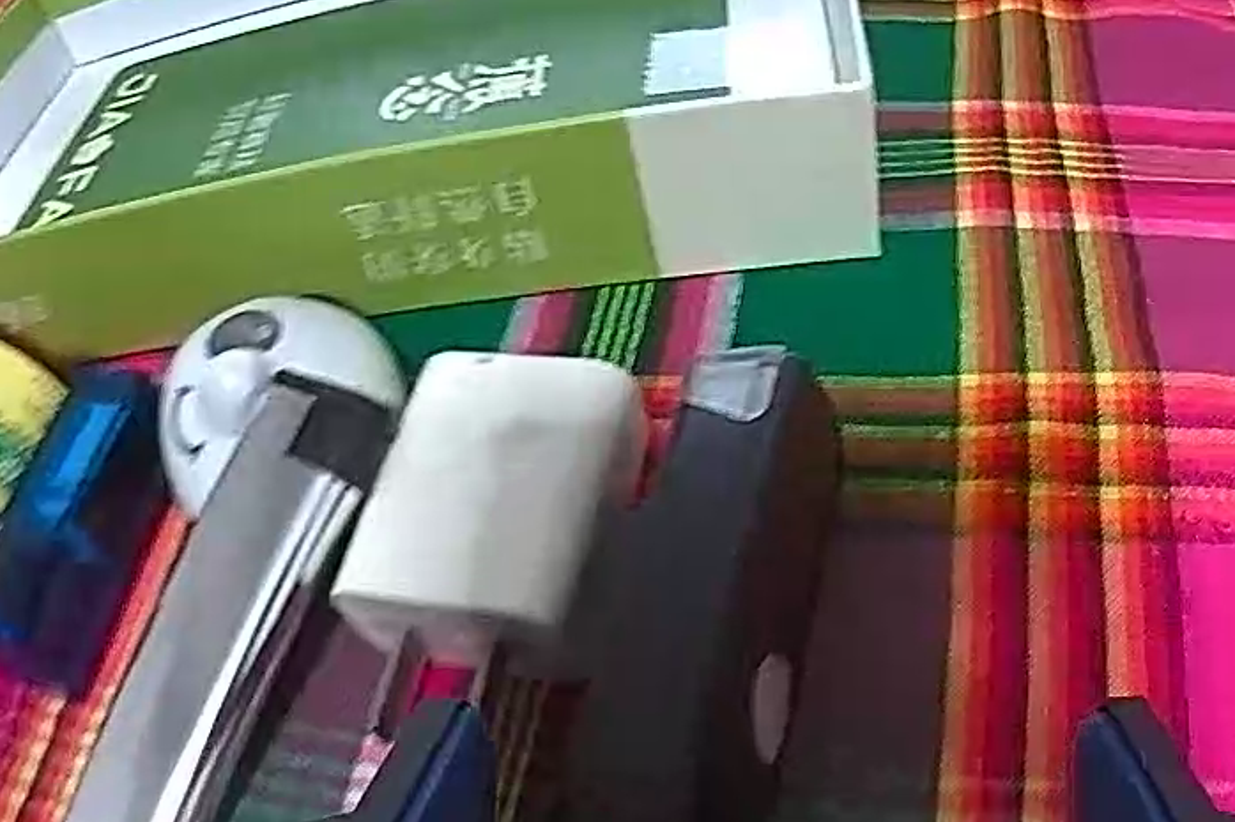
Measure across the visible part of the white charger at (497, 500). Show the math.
Physical size ≈ 4.4 cm
Edge pixels: (431, 660), (557, 358)
Size in pixels = √((557 - 431)² + (660 - 358)²) = 327 px
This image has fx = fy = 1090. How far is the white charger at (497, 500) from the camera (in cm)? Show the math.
Depth = focal length · physical size / size in pixels = 1090 · 4.4 / 327 = 14.7 cm
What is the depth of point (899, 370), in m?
0.165
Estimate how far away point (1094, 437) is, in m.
0.153
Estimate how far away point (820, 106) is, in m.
0.158
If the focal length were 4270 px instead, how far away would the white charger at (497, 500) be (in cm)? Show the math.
Depth = focal length · physical size / size in pixels = 4270 · 4.4 / 327 = 57.5 cm
